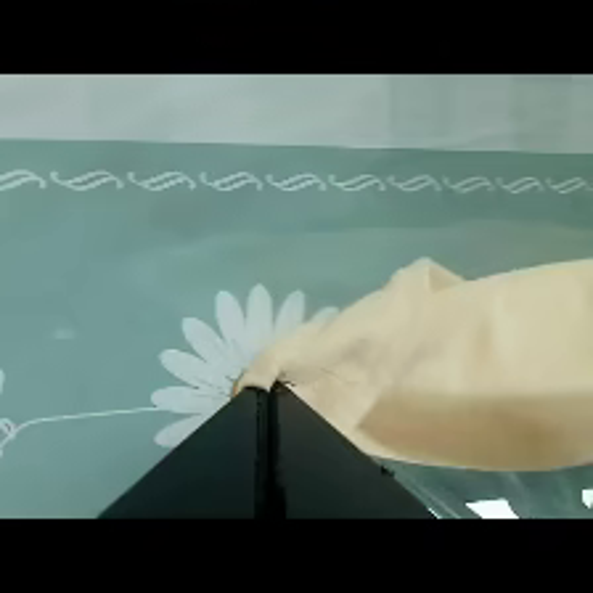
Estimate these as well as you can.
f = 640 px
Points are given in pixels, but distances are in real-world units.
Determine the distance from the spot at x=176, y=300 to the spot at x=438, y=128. ~6.8in
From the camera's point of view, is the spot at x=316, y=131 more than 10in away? Yep
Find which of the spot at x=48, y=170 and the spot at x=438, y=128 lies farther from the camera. The spot at x=438, y=128
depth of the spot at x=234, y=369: ~12.8in
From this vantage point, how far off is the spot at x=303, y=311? ~13.2in
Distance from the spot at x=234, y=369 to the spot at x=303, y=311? ~1.9in
